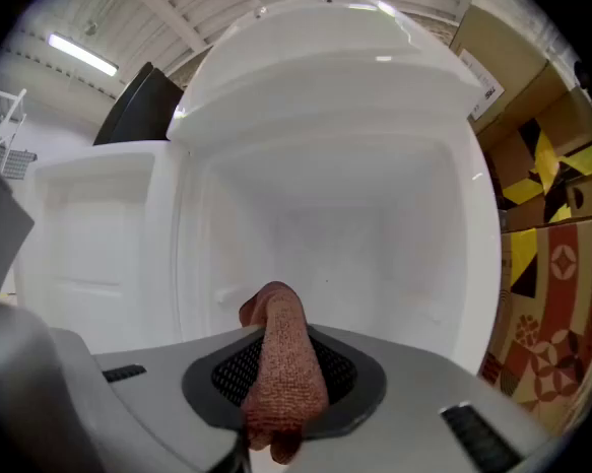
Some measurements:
[request] Which is farther out, the cabinet at pixel (346,235) or point (166,327)?
A) the cabinet at pixel (346,235)
B) point (166,327)
[reply] A
[request] Which is farther out, the cloth at pixel (283,373) or point (207,192)?
A) the cloth at pixel (283,373)
B) point (207,192)
[reply] B
[request] Which is farther out, point (305,234) or point (159,342)?
A) point (305,234)
B) point (159,342)
[reply] A
[request] Which is farther out, point (319,275) or point (209,241)?
A) point (319,275)
B) point (209,241)
[reply] A
[request] Find the distance between point (214,293) and the camera.
A) 0.318 m
B) 0.679 m
C) 0.148 m
[reply] C
[request] How distant is the cloth at pixel (283,373) from the cabinet at pixel (346,235)?
A) 0.225 m
B) 0.131 m
C) 0.076 m
[reply] A
